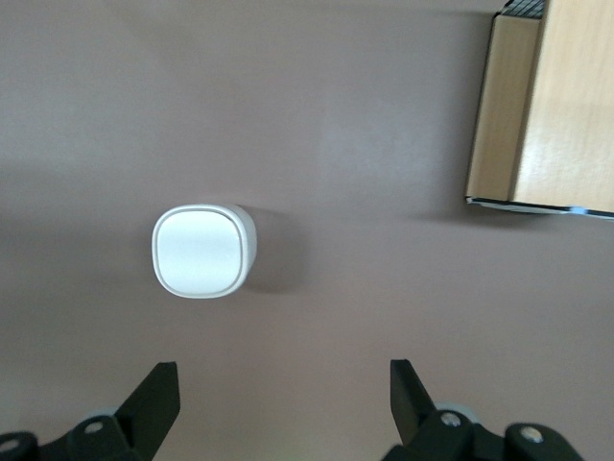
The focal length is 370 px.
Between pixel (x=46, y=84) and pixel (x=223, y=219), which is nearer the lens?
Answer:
Pixel (x=223, y=219).
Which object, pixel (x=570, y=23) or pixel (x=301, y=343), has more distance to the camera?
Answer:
Pixel (x=301, y=343).
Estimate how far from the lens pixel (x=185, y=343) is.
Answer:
Approx. 668 mm.
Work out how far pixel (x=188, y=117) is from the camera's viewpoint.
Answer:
Approx. 621 mm.
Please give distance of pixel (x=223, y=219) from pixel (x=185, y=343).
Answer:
Approx. 295 mm.
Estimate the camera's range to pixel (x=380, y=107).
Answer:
Approx. 618 mm.
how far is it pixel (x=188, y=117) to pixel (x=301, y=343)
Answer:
Approx. 440 mm.
